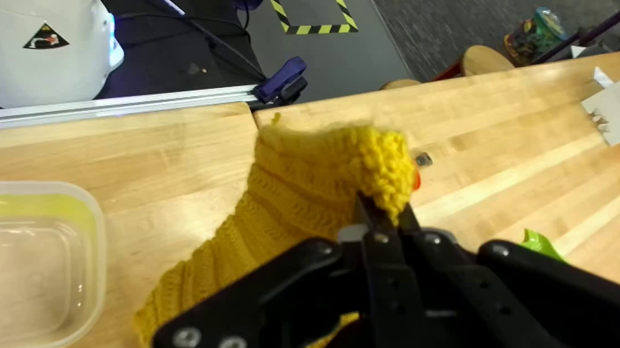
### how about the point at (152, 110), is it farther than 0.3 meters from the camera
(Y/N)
Y

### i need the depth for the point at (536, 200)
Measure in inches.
26.4 inches

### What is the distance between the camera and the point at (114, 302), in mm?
339 millimeters

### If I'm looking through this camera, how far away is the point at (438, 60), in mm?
2265 millimeters

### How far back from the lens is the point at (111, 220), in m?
0.364 meters

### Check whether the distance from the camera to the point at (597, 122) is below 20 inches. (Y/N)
N

